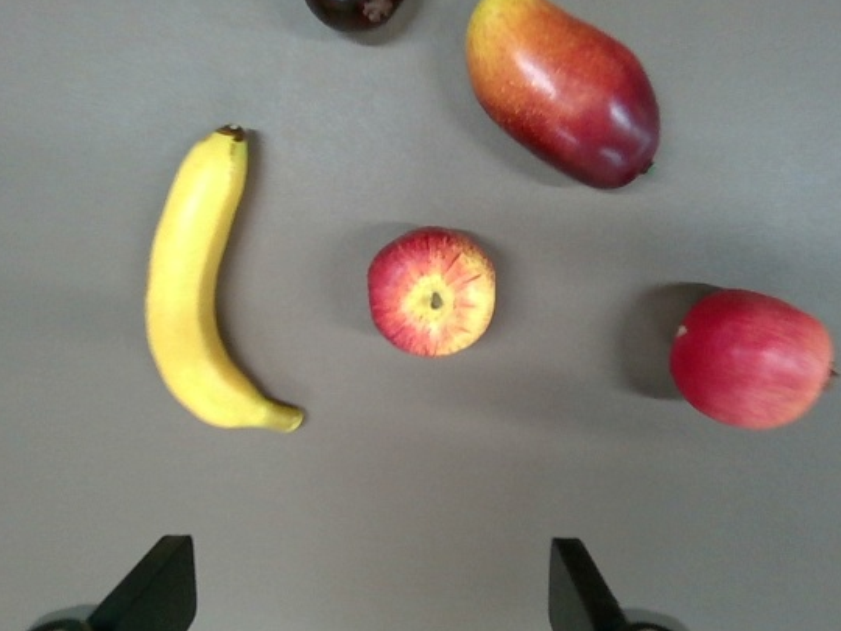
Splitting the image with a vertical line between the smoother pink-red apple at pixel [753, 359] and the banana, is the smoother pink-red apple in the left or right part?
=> Right
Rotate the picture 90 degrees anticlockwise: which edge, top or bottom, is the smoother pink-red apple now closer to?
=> Top
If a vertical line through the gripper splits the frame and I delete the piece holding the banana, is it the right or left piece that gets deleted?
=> Left
